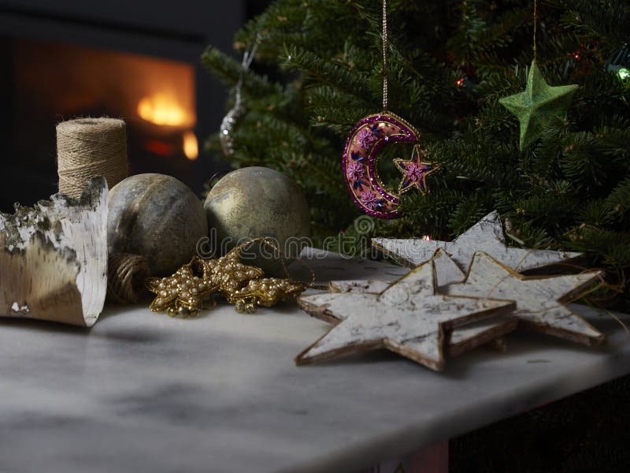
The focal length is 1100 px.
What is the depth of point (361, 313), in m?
0.826
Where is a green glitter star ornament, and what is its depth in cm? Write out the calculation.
Position in the image: (538, 106)
Edge pixels: (519, 147), (551, 87)
Apparent size = √((551 - 519)² + (147 - 87)²) = 68 px
Real size ≈ 5.8 cm
Distance = focal length × real size / apparent size = 1100 × 5.8 / 68 = 93.8 cm
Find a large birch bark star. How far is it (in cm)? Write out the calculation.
Position in the image: (396, 319)
Edge pixels: (295, 359), (513, 303)
Apparent size = √((513 - 295)² + (359 - 303)²) = 225 px
Real size ≈ 16.6 cm
Distance = focal length × real size / apparent size = 1100 × 16.6 / 225 = 81.2 cm
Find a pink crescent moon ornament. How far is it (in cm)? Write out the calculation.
Position in the image: (368, 162)
Edge pixels: (368, 213), (380, 113)
Apparent size = √((380 - 368)² + (213 - 113)²) = 101 px
Real size ≈ 9.5 cm
Distance = focal length × real size / apparent size = 1100 × 9.5 / 101 = 103.5 cm
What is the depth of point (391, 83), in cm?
103.9
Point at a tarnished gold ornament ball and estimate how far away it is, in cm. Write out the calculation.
Position in the image: (259, 216)
Edge pixels: (214, 186), (304, 246)
Apparent size = √((304 - 214)² + (246 - 186)²) = 108 px
Real size ≈ 9.8 cm
Distance = focal length × real size / apparent size = 1100 × 9.8 / 108 = 99.8 cm
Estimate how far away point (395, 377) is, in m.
0.782
